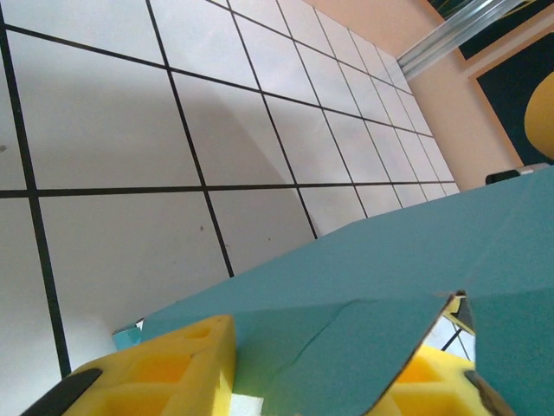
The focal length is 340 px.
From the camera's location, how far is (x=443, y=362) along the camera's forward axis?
0.214 feet

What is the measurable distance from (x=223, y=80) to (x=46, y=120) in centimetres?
15.5

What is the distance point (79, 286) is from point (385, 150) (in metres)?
0.428

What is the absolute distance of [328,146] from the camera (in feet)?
1.238

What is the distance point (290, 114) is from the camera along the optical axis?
0.349 metres

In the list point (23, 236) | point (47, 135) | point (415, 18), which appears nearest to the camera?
point (23, 236)

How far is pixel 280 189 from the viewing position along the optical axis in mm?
291

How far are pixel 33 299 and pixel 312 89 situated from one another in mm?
350

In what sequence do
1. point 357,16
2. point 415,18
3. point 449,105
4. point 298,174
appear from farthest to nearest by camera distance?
point 449,105 > point 415,18 > point 357,16 > point 298,174

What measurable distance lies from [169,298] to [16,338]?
6.8 cm

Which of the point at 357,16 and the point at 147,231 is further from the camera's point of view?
the point at 357,16

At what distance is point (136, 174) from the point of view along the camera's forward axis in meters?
0.204

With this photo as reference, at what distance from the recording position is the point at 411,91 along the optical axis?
0.754m

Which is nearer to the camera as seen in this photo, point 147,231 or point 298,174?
point 147,231

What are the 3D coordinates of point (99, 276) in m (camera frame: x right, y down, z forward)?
(-0.087, 0.033, 0.168)

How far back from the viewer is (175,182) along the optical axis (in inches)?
8.70

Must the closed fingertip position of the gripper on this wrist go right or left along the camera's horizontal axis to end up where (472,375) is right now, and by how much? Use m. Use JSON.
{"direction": "right", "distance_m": 0.033}

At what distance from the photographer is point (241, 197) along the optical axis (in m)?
0.255

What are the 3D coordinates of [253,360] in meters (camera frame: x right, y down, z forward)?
(-0.006, 0.039, 0.088)

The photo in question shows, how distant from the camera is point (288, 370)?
0.251 ft

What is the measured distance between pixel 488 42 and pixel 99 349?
80.2 cm

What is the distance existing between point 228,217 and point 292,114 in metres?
0.160

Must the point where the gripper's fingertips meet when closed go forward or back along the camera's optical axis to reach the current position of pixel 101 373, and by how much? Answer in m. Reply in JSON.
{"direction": "back", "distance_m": 0.031}

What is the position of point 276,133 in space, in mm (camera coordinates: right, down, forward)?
(1, -71, 320)

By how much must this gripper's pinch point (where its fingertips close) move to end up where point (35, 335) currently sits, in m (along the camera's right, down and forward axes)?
(-0.102, 0.019, 0.048)

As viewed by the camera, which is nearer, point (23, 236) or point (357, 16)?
point (23, 236)

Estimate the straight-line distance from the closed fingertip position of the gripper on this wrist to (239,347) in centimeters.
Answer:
1.2
